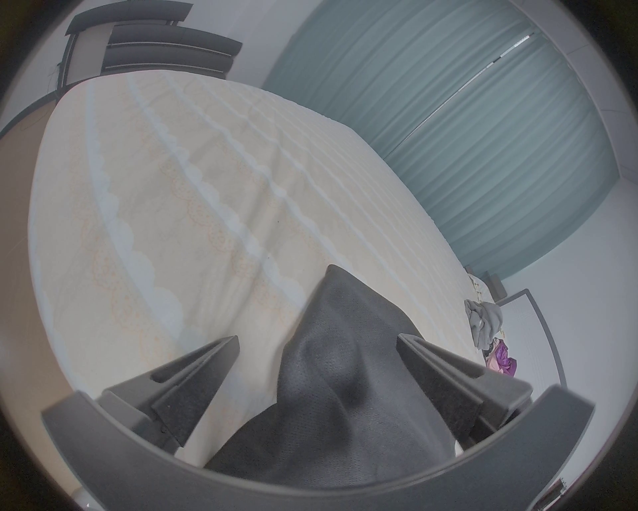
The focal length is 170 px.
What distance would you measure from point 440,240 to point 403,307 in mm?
836

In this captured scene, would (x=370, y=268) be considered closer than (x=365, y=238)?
Yes

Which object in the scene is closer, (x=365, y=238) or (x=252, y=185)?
(x=252, y=185)

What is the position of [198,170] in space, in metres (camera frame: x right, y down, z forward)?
(-0.110, -0.078, 0.129)

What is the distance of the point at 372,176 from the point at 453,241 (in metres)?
1.410

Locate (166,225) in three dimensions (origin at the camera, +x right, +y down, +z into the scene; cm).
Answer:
(-10.4, -2.1, 9.3)

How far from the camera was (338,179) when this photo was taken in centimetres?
31.1

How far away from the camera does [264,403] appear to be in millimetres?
80

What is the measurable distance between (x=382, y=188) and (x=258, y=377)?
56.4 centimetres

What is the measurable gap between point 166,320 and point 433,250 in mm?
693

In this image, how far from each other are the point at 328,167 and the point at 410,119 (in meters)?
1.400

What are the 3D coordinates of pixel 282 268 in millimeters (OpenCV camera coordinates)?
(-29, 11, 137)

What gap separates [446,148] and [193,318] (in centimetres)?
172.3

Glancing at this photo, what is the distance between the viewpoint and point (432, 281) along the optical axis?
368 mm

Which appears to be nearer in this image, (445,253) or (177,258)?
(177,258)

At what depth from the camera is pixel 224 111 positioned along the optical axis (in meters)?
0.204

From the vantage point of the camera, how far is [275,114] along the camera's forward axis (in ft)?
1.058

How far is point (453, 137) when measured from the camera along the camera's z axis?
0.978 meters

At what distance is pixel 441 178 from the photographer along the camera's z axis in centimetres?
118.8

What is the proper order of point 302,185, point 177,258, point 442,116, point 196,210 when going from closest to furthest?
point 177,258, point 196,210, point 302,185, point 442,116

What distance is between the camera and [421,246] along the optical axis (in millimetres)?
457

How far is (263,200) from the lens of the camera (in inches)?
6.37

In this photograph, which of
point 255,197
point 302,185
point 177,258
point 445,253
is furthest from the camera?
point 445,253
